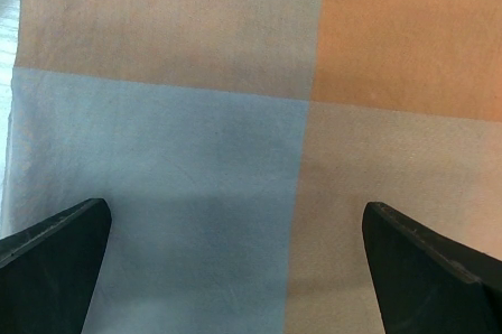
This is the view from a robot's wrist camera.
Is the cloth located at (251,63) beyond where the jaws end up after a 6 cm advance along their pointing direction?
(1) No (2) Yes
(1)
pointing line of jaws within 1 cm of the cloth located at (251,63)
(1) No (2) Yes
(1)
